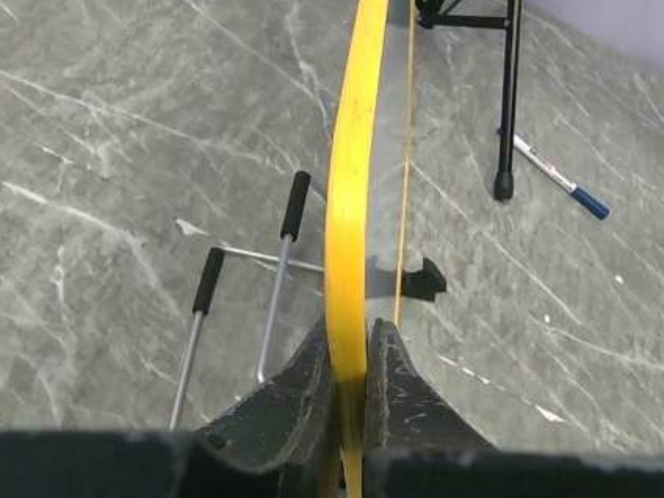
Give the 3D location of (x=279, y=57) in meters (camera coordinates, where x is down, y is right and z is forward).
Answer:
(-0.187, -0.050, 0.606)

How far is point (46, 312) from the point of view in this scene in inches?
15.52

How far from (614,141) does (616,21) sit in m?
0.26

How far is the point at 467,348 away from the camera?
46.0cm

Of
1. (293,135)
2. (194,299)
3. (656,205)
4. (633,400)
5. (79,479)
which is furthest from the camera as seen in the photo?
(656,205)

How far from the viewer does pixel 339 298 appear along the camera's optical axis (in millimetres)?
107

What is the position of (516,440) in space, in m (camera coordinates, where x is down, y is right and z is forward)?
(0.137, 0.131, 0.423)

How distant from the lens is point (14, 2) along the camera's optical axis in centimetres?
55.0

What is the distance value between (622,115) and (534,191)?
0.768 ft

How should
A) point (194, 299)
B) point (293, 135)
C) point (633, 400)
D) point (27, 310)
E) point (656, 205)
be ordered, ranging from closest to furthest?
point (27, 310) → point (194, 299) → point (633, 400) → point (293, 135) → point (656, 205)

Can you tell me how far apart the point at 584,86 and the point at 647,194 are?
0.18m

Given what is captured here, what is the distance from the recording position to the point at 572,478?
3.2 centimetres

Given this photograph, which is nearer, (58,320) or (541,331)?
(58,320)

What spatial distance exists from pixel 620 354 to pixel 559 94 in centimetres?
34.8

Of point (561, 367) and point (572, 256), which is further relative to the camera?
point (572, 256)

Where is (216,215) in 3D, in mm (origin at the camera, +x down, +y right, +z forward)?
(-25, -86, 473)

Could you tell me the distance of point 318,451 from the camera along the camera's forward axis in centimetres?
7.3

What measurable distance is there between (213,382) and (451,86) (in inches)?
16.63

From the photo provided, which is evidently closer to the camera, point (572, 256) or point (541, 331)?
point (541, 331)

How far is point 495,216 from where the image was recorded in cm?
55.6

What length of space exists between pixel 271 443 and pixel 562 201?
575mm

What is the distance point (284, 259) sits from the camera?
0.46 m

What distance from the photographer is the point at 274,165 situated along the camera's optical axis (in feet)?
1.70
